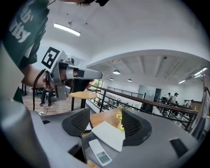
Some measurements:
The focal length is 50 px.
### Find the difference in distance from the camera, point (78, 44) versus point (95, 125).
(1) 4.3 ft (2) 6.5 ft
2

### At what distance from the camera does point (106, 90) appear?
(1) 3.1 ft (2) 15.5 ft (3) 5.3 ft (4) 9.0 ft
3

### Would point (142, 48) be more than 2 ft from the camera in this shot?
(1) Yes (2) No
1

